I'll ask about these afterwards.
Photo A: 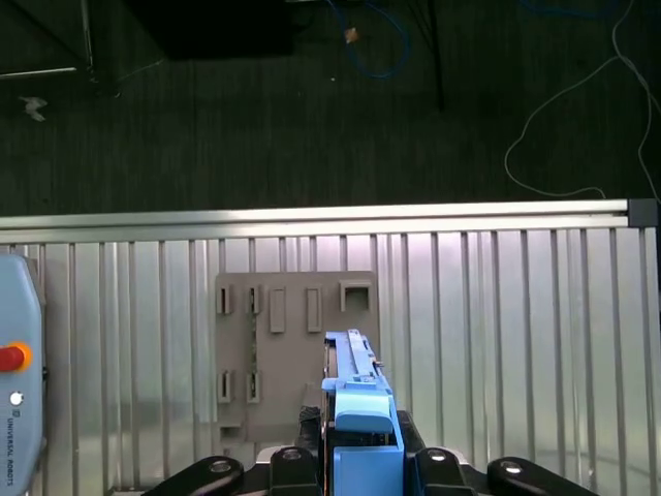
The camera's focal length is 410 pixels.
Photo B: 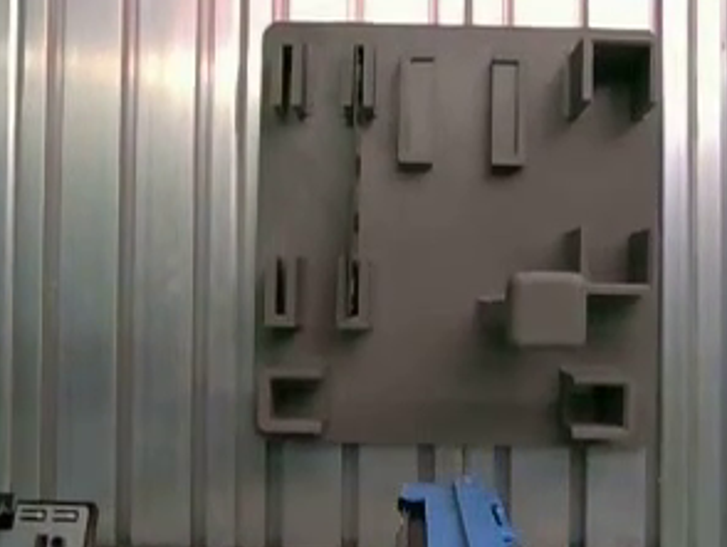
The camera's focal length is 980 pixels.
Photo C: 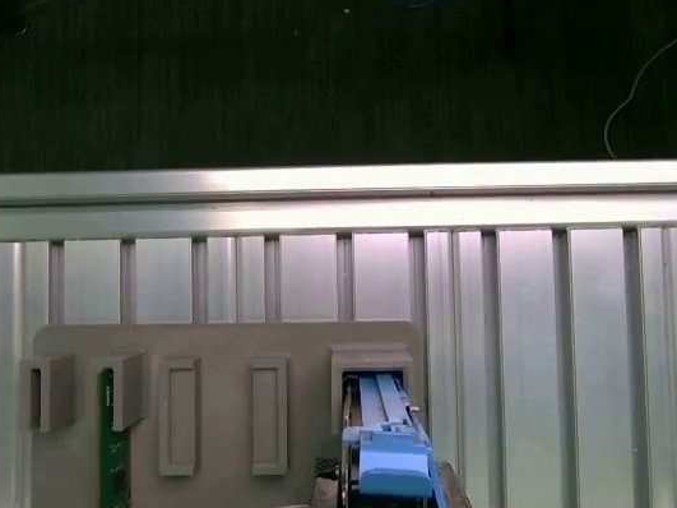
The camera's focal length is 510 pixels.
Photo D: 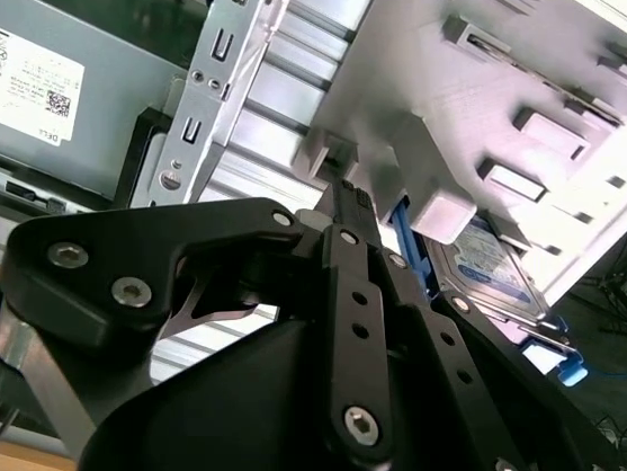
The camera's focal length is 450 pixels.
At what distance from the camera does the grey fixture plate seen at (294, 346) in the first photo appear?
~0.52 m
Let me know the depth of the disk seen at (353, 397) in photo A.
~0.13 m
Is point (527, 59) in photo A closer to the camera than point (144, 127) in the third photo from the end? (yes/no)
No
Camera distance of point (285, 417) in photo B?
~0.48 m
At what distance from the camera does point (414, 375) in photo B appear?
~0.50 m
